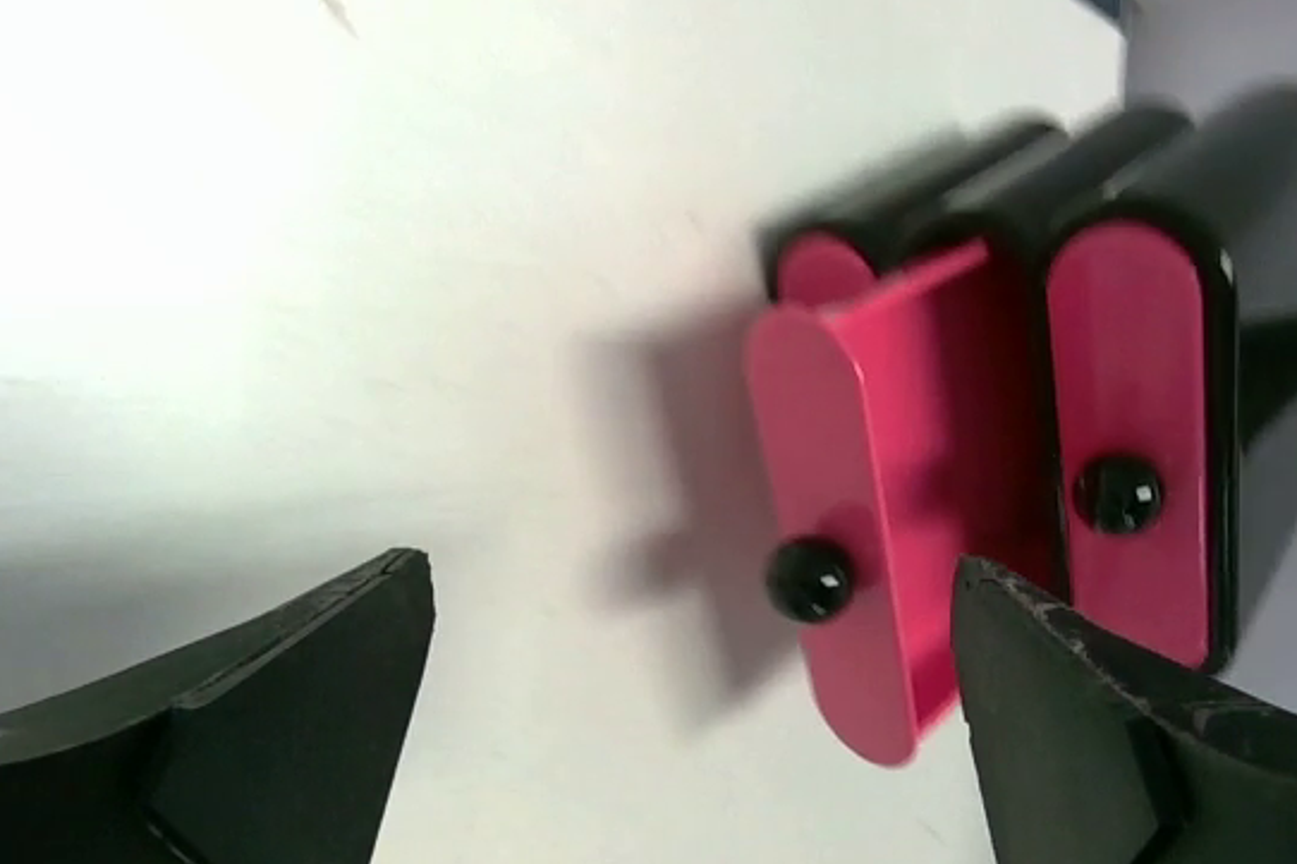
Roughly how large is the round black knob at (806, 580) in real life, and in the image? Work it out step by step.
Physical size ~ 2.8 cm
Endpoints: (766, 580), (853, 580)
Size in the image = 853 - 766 = 87 px
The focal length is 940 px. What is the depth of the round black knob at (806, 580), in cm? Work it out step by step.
Depth = focal length * physical size / size in the image = 940 * 2.8 / 87 = 30.3 cm
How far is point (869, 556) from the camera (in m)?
0.306
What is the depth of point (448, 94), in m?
0.285
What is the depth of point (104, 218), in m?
0.223
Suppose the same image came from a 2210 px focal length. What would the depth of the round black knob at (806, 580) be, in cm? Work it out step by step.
Depth = focal length * physical size / size in the image = 2210 * 2.8 / 87 = 71.1 cm
